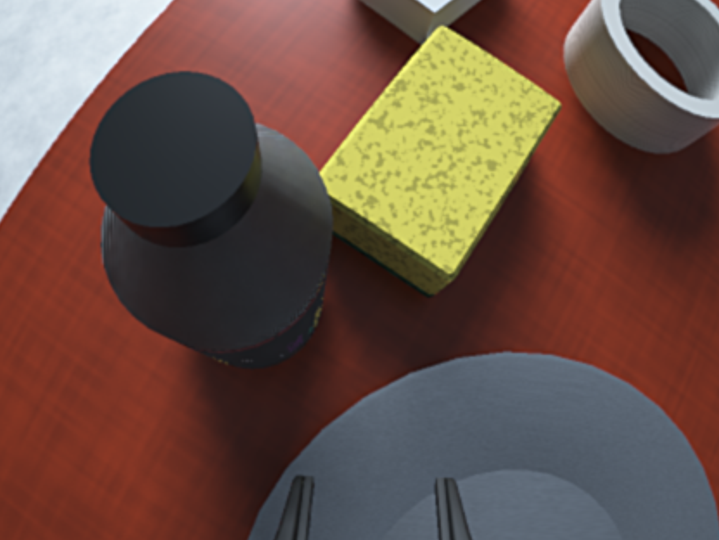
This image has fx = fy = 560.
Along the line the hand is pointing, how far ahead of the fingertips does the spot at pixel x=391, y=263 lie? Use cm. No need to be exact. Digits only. 12
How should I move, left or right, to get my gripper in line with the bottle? left
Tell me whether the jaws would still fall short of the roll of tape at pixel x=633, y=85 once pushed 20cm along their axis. no
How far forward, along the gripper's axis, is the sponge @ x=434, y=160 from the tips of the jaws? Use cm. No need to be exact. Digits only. 12
